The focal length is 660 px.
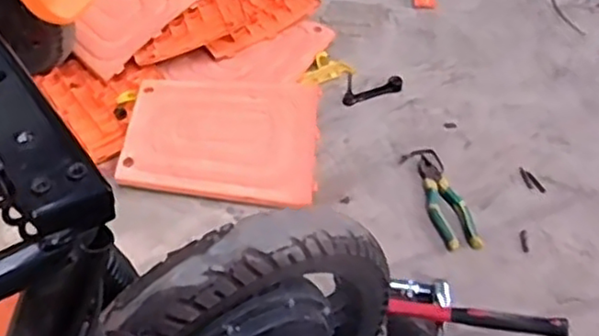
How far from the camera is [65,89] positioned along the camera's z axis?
123.1 centimetres

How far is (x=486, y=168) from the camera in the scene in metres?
1.138

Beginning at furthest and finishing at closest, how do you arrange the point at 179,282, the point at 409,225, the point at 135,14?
the point at 135,14 → the point at 409,225 → the point at 179,282

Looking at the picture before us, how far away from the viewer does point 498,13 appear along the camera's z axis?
149.0 cm

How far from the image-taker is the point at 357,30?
1.425 metres

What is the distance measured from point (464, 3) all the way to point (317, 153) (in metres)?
0.635

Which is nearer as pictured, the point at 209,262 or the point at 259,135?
the point at 209,262

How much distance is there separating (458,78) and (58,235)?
3.710 ft

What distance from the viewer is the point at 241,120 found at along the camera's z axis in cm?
113.5

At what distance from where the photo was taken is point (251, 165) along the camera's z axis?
1082 millimetres

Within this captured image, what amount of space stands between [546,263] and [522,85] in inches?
16.13

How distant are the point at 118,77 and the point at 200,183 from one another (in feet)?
1.062

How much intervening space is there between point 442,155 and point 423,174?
0.199ft

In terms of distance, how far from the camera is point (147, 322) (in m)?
0.506

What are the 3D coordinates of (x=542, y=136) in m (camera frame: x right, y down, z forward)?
(0.425, -0.058, 1.208)

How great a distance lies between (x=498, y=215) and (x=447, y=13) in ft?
1.886

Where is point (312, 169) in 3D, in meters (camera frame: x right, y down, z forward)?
(0.019, 0.001, 1.072)

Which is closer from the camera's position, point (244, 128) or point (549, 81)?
point (244, 128)

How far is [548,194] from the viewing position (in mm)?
1111

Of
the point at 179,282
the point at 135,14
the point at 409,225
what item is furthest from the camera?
the point at 135,14

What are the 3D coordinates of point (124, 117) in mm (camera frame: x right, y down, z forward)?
(-319, -91, 1169)

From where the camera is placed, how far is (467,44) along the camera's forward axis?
4.546 ft
